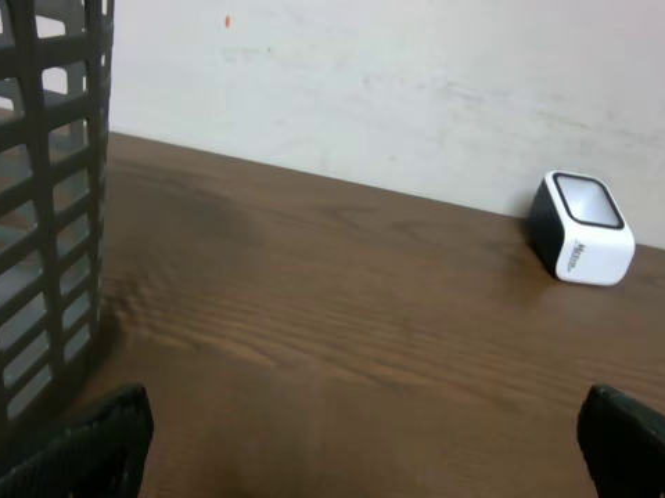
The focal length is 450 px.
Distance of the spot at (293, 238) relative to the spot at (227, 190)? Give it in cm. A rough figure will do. 12 cm or so.
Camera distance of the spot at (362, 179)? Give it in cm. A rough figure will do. Somewhere near 62 cm.
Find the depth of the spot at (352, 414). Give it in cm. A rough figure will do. That's 29 cm.
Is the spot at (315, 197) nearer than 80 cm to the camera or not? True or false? true
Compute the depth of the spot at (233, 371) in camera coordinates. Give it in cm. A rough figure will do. It's about 31 cm away.
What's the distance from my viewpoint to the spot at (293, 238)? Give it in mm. The camera is 462 mm from the spot at (293, 238).
